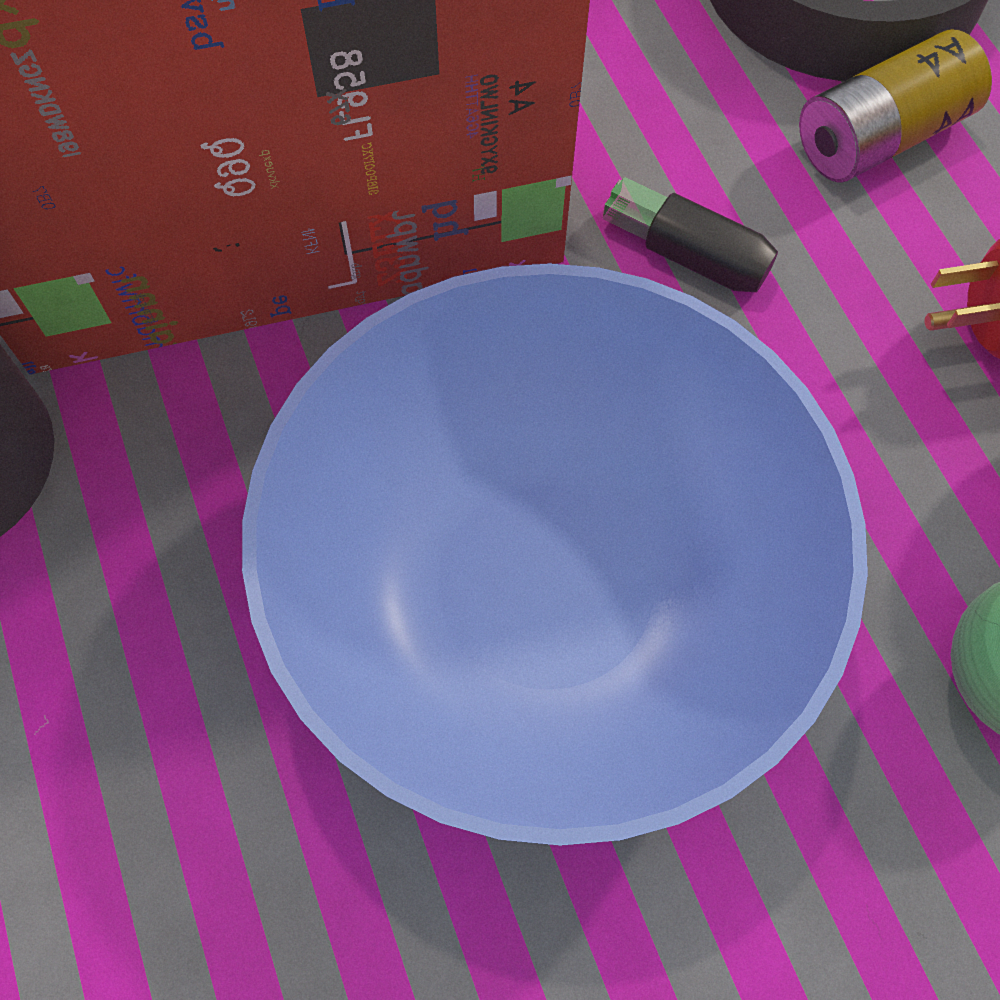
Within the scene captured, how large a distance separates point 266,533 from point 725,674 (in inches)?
4.31

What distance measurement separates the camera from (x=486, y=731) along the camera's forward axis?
0.854ft

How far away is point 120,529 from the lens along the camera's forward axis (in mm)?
289

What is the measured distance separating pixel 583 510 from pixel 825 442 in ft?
0.21

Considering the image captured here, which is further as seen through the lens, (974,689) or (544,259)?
(544,259)

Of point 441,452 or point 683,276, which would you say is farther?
point 683,276

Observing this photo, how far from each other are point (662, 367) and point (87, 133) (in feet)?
0.47

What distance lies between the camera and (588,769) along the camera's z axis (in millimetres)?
250

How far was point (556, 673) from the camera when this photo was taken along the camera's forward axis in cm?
27.0

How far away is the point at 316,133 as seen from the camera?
25.2 centimetres

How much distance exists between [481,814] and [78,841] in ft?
0.33

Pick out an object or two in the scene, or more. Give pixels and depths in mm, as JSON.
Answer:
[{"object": "bowl", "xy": [554, 554], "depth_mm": 283}]

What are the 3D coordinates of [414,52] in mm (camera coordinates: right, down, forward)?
(-18, -95, 238)

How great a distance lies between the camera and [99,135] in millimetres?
237

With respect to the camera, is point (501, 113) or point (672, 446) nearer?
point (501, 113)

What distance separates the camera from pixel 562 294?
0.27m

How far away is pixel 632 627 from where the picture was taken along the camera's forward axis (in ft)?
0.90

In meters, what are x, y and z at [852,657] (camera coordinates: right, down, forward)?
(0.087, 0.039, 0.277)
